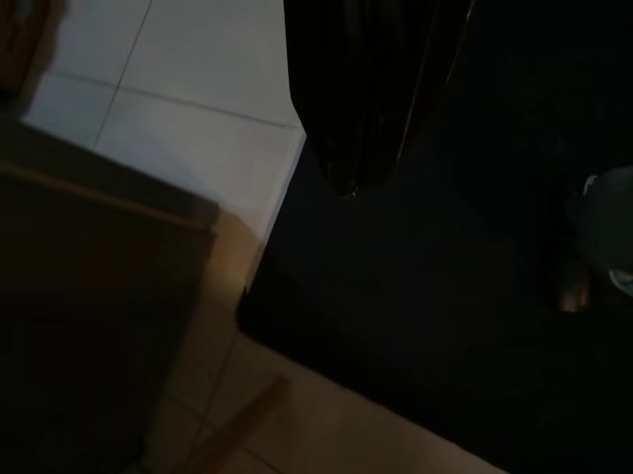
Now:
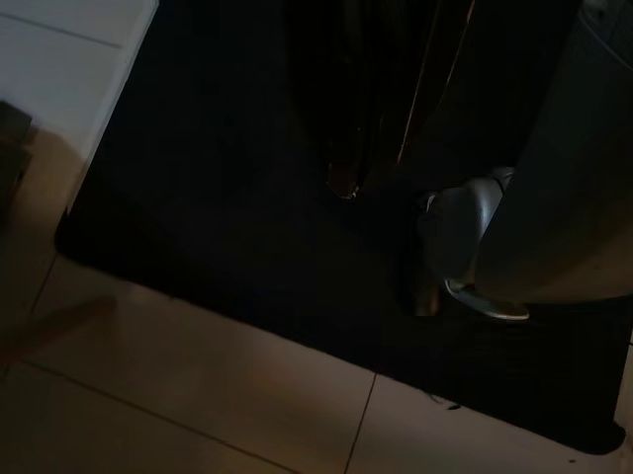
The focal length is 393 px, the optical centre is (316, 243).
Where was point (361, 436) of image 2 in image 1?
out of view
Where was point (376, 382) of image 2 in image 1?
out of view
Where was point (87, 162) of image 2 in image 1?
[263, 242]
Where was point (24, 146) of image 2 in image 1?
[211, 226]
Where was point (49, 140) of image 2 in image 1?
[231, 220]
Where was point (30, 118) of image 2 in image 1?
[216, 204]
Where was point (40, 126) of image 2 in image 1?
[222, 208]
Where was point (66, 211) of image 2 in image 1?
[246, 289]
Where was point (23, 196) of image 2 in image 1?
[210, 272]
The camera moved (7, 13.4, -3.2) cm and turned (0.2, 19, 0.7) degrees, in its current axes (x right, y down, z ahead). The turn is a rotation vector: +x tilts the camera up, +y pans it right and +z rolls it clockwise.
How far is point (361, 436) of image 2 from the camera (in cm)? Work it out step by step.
Same point in image 1: out of view, so can't triangulate
Depth by eye: about 57.8 cm
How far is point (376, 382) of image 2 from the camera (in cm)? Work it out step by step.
Same point in image 1: out of view, so can't triangulate
Depth by eye: about 58.6 cm
